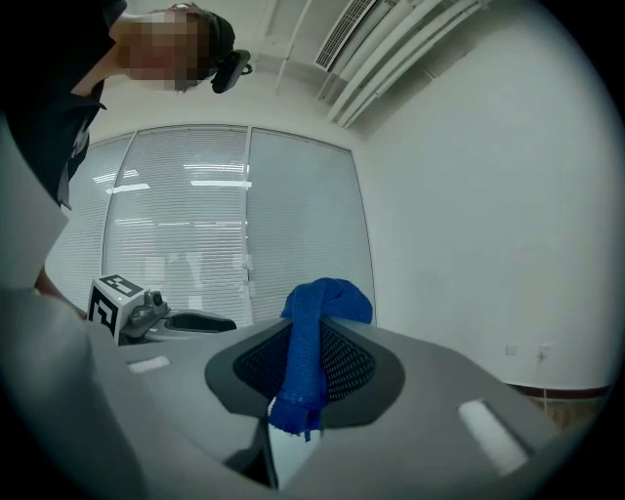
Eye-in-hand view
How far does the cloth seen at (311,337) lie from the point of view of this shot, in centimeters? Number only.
9.2
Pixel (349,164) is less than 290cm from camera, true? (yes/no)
Yes
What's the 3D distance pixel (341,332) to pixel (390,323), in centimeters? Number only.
130.9
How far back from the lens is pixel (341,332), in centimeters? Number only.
7.7
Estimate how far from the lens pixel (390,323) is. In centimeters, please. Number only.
104.7
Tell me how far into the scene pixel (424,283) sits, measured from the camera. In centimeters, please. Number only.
83.6
